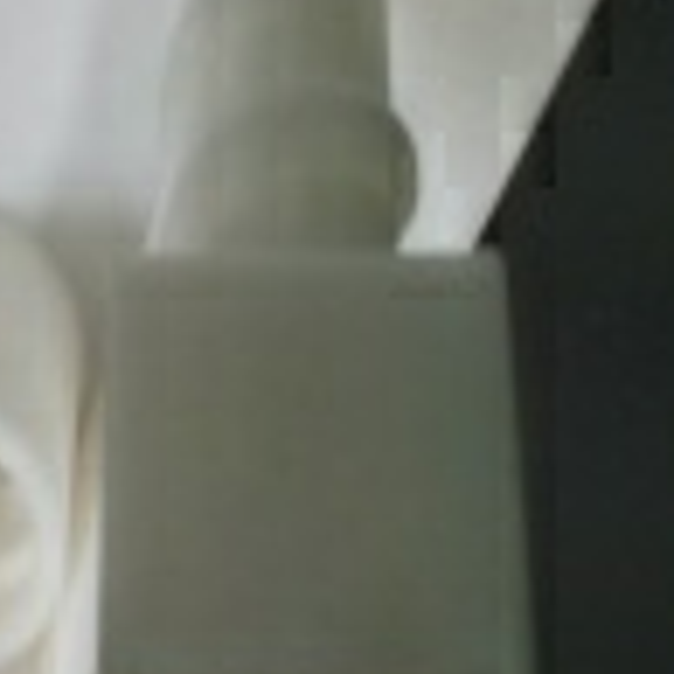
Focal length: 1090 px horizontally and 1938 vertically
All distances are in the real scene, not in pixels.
[INFO] est. distance the point at (448, 316) to the point at (601, 163): 110 millimetres
[INFO] the point at (100, 31) to the point at (24, 232) straight line: 24 millimetres
[INFO] the point at (656, 135) z distance from camera: 178 millimetres
[INFO] lens-to-point at (614, 559) distance: 216 millimetres
[INFO] est. distance the point at (614, 559) to the point at (656, 135): 57 millimetres
[INFO] the point at (601, 163) depth estimate: 179 millimetres
[INFO] the point at (24, 232) distance from viewpoint: 168 millimetres
[INFO] measured depth of the point at (448, 316): 76 millimetres
